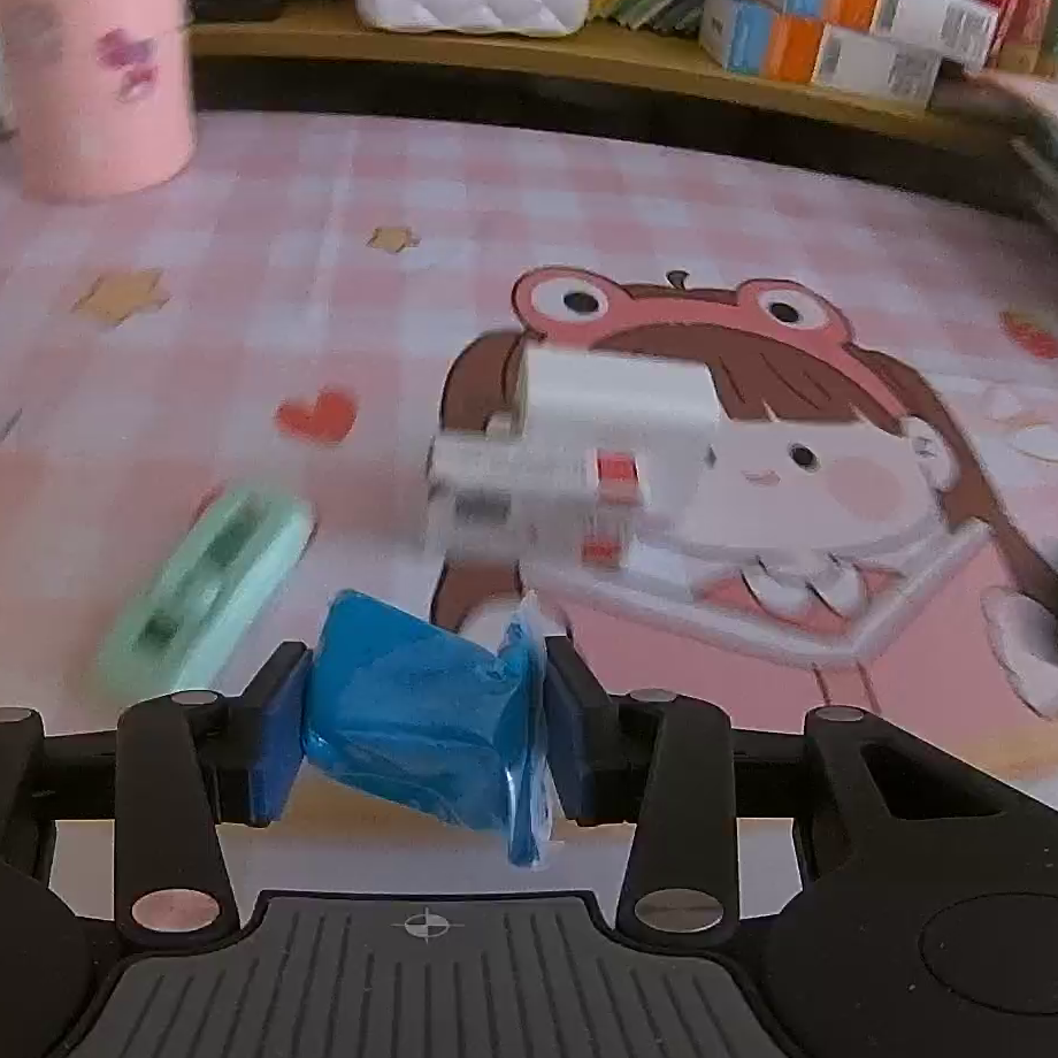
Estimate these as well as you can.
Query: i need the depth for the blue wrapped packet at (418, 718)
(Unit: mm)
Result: From where the picture was taken, the blue wrapped packet at (418, 718) is about 124mm away.
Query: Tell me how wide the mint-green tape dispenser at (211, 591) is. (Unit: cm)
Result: The mint-green tape dispenser at (211, 591) has a width of 2.6cm.
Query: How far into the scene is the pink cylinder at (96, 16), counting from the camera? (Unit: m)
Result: The range from the camera to the pink cylinder at (96, 16) is 0.298m.
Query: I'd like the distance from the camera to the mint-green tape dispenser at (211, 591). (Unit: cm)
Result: The mint-green tape dispenser at (211, 591) has a depth from the camera of 19.3cm.
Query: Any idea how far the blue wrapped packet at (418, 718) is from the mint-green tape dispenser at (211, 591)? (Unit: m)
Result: Straight-line distance, the blue wrapped packet at (418, 718) to the mint-green tape dispenser at (211, 591): 0.084m.
